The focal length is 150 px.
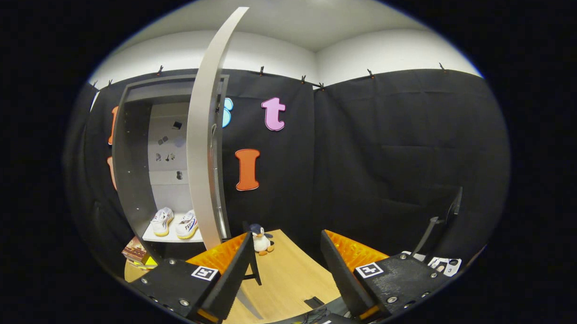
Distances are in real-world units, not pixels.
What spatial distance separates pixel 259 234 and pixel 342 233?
0.622 m

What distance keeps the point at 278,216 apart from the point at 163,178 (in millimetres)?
851

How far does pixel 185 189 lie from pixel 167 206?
0.157 metres

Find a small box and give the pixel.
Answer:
(138, 254)

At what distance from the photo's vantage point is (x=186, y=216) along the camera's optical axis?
53.2 centimetres

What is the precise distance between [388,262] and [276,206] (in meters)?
1.086

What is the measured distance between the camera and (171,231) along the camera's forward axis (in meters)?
0.426

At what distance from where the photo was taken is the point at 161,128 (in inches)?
21.63

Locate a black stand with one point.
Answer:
(441, 225)

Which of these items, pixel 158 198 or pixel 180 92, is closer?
pixel 180 92

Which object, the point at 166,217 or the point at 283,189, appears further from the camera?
the point at 283,189

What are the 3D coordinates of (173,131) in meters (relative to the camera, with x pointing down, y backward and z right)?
(-0.181, -0.585, -0.550)

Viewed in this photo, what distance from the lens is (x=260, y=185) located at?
3.344 feet

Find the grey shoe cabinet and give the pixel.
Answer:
[131, 173]

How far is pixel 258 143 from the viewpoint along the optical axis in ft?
3.244

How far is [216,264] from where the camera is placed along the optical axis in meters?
0.080

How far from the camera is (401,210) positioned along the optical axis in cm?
67.4

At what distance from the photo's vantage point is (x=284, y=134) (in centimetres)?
108.3

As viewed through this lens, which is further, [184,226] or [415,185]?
[415,185]

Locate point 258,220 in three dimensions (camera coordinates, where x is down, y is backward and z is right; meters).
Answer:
(0.482, -1.024, -0.216)

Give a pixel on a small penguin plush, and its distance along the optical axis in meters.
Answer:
(261, 239), 0.836 meters

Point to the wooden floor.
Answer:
[287,277]
